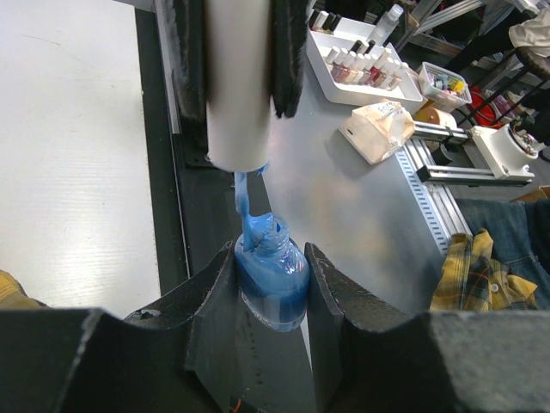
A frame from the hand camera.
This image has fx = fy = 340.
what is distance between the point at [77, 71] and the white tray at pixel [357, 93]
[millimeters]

The 3D distance between the point at [77, 71] and the white tray at pixel [357, 93] comes to 512 mm.

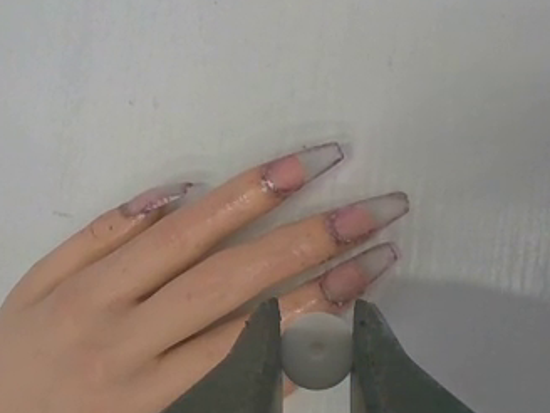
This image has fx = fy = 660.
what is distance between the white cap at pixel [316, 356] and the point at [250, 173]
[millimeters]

The 3D distance between the white cap at pixel [316, 356] and the point at [250, 173] comes to 85 mm.

